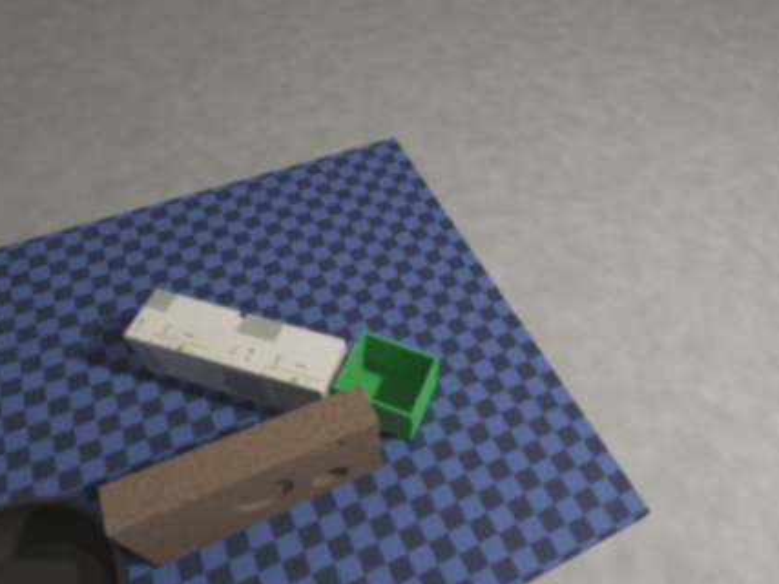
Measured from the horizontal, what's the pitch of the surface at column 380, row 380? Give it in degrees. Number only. 0
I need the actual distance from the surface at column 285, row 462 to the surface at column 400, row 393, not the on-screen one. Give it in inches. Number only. 6.7
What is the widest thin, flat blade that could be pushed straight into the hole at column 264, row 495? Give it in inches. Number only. 1.9
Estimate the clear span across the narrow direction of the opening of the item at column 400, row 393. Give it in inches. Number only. 2.4
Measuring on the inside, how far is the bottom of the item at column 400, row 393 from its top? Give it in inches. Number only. 2.1
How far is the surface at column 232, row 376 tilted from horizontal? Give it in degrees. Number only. 90
